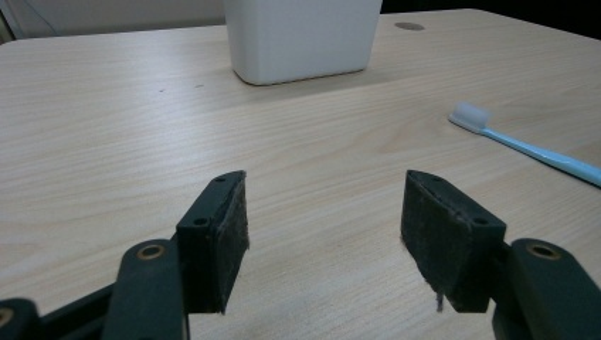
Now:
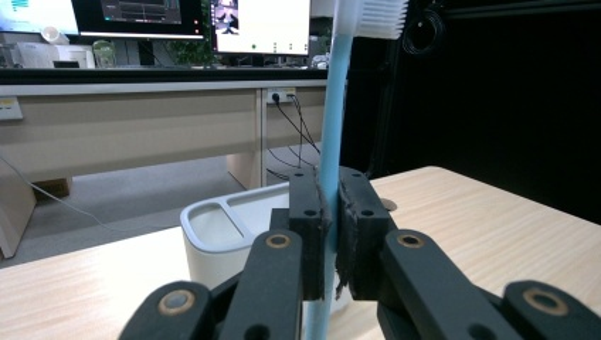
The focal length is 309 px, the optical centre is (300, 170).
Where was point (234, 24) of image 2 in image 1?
out of view
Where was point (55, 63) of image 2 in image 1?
out of view
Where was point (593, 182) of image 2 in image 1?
out of view
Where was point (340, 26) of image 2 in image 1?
out of view
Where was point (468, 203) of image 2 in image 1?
[501, 31]
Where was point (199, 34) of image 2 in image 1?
out of view
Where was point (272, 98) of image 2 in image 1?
out of view
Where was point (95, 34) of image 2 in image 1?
out of view
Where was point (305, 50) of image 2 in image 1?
out of view
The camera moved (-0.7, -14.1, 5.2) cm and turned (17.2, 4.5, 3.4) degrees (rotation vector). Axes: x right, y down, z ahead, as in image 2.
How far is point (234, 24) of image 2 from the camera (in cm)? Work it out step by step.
Match in image 1: out of view, so can't triangulate
Depth ≈ 172.5 cm
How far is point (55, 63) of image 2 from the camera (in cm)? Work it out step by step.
Match in image 1: out of view, so can't triangulate
Depth ≈ 126.2 cm
